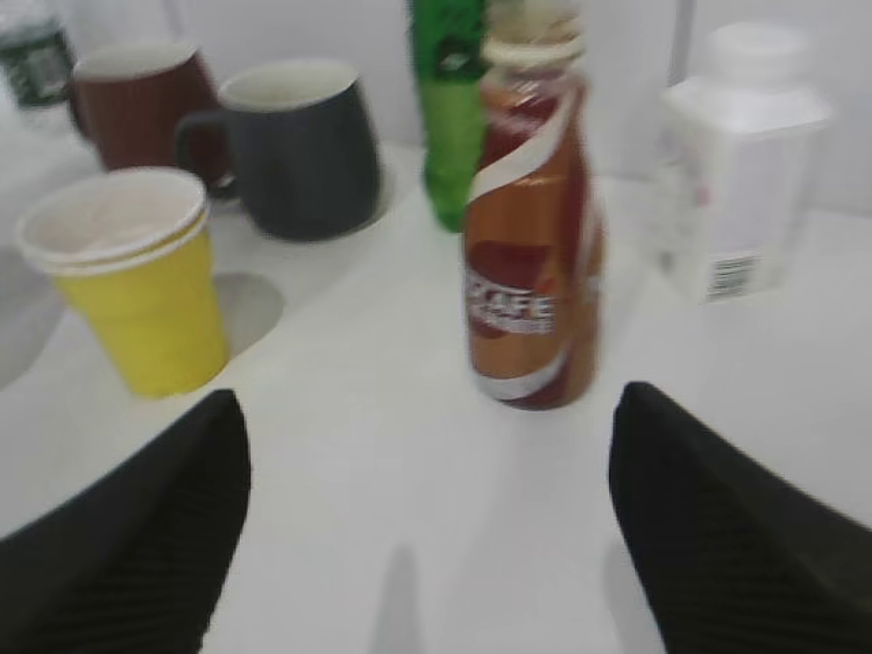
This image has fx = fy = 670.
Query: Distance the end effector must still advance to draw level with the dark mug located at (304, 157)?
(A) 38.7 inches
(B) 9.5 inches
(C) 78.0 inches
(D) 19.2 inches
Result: B
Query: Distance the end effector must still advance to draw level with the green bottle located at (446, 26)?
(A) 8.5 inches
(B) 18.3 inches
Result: A
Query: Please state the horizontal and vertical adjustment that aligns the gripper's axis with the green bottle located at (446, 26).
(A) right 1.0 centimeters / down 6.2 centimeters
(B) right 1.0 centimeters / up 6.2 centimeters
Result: B
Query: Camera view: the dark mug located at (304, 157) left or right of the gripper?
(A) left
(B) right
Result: A
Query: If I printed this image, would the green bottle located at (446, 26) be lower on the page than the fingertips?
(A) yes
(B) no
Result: B
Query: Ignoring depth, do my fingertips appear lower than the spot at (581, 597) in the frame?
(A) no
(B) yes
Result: A
